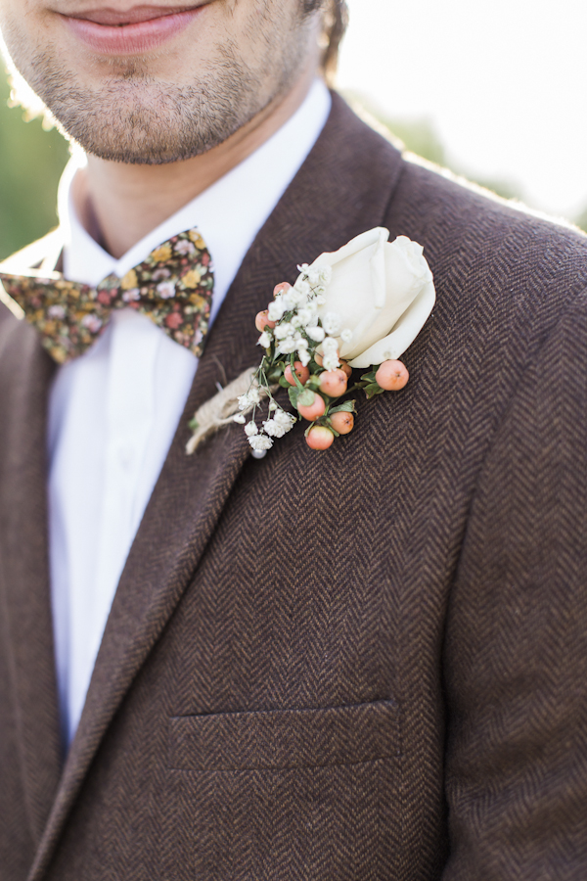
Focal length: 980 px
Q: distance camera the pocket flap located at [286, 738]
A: 15.9 in
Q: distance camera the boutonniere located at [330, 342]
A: 15.2 in
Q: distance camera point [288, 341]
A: 15.3 in
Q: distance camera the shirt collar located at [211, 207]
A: 19.1 in
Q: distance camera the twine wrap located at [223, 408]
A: 16.7 in
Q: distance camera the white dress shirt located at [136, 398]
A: 19.7 in
